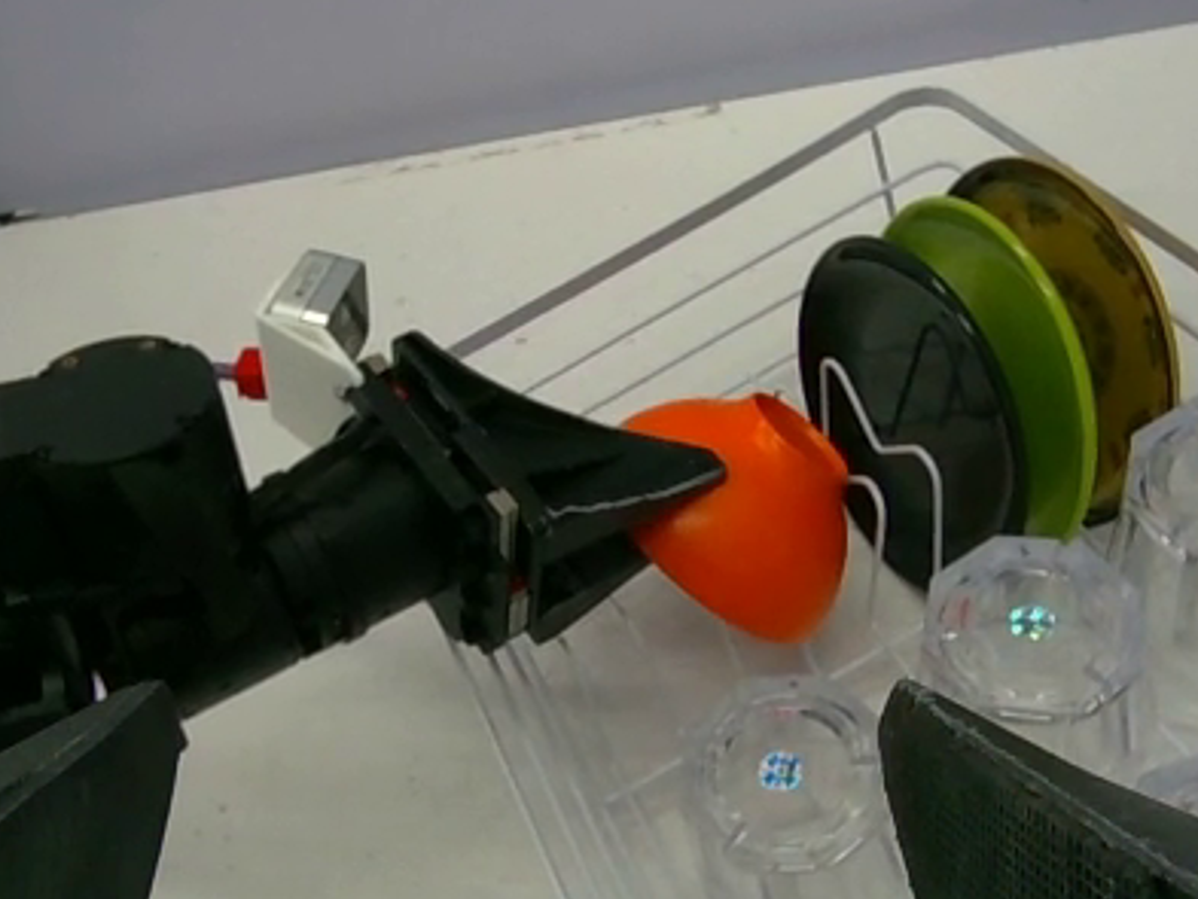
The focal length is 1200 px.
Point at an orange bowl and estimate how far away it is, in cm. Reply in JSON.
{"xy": [754, 550], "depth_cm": 43.1}
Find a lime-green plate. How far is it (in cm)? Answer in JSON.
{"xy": [1010, 297], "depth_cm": 41.3}
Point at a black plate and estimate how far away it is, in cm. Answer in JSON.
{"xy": [882, 315], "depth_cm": 45.6}
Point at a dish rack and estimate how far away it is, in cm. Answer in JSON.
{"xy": [693, 312], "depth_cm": 66.7}
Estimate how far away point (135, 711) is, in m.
0.132
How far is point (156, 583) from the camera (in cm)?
34.4
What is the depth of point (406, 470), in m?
0.386
